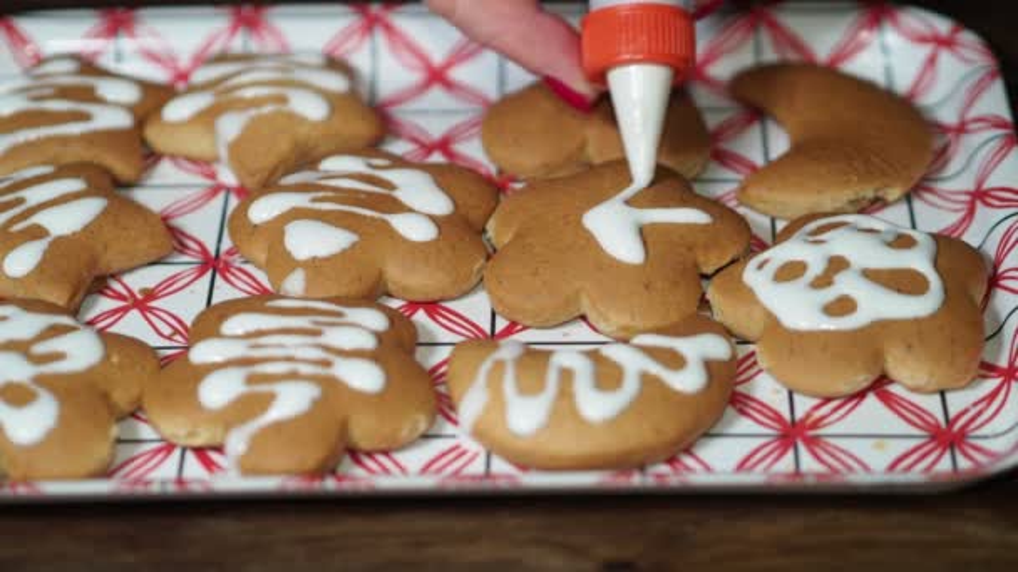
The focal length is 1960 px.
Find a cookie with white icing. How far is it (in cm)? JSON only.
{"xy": [295, 383], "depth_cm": 47.9}
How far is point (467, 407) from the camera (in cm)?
47.8
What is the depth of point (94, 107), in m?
0.563
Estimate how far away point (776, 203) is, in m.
0.537
